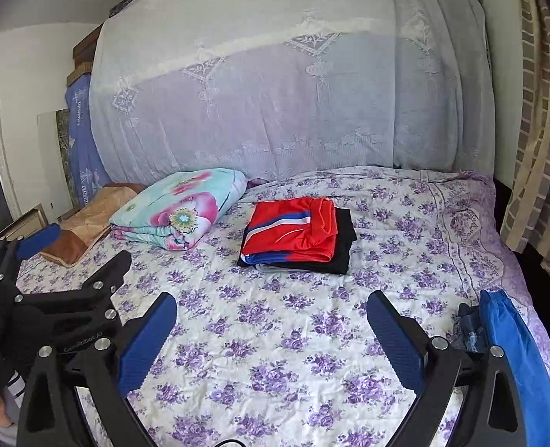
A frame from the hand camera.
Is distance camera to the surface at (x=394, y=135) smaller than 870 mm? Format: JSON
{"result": true}

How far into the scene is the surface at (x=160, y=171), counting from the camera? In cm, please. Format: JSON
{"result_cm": 108.0}

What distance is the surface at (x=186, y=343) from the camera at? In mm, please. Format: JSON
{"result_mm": 413}

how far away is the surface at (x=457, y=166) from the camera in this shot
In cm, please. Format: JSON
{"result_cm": 67.7}

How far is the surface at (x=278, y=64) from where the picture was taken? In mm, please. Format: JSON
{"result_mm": 726}

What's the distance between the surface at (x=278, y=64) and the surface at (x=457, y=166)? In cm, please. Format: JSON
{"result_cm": 76.5}

